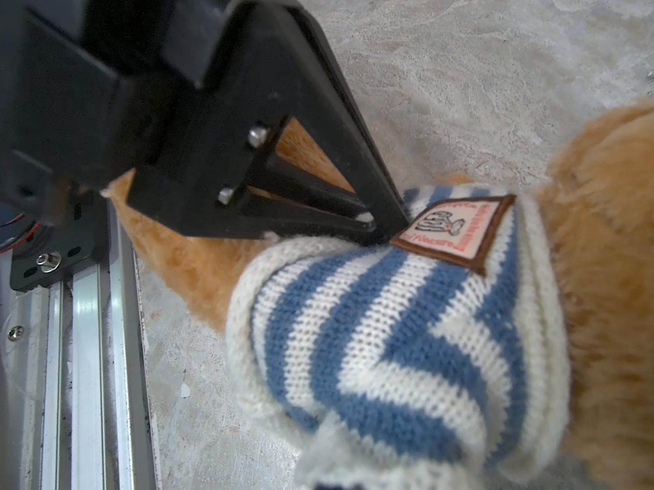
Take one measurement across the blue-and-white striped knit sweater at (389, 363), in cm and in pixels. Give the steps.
Physical span ≈ 9.3 cm
Edges: (237, 392), (564, 330)
Span in the image = √((564 − 237)² + (392 − 330)²) = 333 px
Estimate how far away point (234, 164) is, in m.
0.09
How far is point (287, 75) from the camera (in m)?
0.07
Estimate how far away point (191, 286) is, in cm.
12.1
